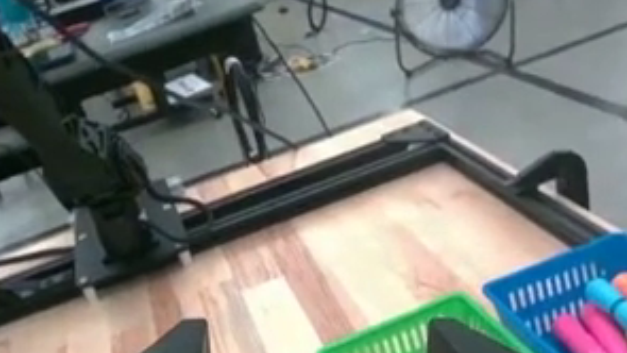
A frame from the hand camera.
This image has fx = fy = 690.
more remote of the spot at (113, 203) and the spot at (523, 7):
The spot at (523, 7)
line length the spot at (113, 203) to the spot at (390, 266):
0.29 meters
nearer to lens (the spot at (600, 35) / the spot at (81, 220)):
The spot at (81, 220)
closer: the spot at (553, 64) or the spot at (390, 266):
The spot at (390, 266)
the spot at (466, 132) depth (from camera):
2.94 meters
